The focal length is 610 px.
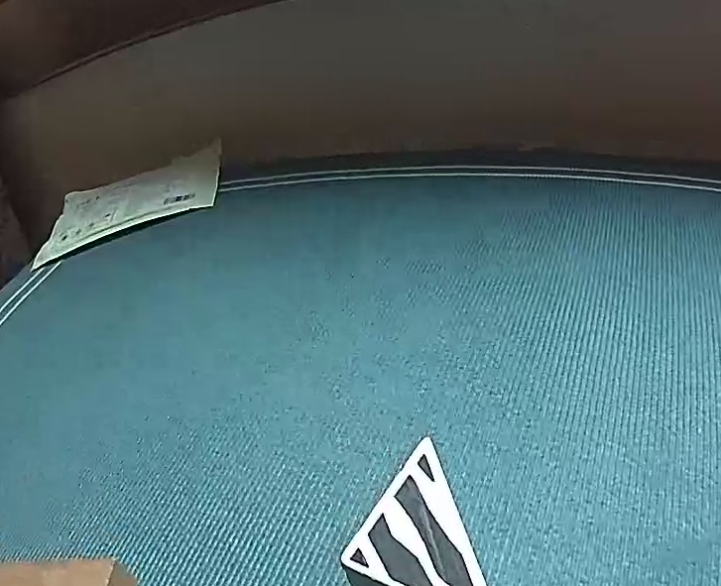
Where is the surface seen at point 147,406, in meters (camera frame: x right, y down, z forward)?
(-0.089, 0.042, 0.240)

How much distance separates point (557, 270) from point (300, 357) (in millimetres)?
115

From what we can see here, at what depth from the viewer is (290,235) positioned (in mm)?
334

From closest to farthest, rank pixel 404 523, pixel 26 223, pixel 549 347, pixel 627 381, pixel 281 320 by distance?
pixel 404 523 < pixel 627 381 < pixel 549 347 < pixel 281 320 < pixel 26 223

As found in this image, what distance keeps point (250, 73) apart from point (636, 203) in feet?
0.973

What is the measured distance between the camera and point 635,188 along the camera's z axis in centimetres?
30.9

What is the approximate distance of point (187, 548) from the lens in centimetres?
17.4

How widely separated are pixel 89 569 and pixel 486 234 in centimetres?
22.4

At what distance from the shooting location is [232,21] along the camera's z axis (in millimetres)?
430

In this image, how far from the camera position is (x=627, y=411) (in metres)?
0.181

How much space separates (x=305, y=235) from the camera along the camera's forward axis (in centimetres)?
32.8

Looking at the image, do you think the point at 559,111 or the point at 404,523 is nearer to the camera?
the point at 404,523

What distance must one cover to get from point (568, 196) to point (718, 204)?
0.081 metres

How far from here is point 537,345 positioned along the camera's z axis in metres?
0.217

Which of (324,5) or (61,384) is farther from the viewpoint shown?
(324,5)

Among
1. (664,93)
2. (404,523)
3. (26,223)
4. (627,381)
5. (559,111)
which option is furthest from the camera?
(26,223)

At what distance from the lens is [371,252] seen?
297 mm

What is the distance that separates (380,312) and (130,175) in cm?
37.9

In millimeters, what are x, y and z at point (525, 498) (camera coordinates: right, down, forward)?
(47, 58, 162)

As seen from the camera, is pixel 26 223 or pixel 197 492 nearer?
pixel 197 492

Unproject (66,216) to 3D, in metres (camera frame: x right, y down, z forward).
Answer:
(-0.237, -0.073, 0.455)

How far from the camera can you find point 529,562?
0.474 ft

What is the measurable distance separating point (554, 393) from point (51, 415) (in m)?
0.217
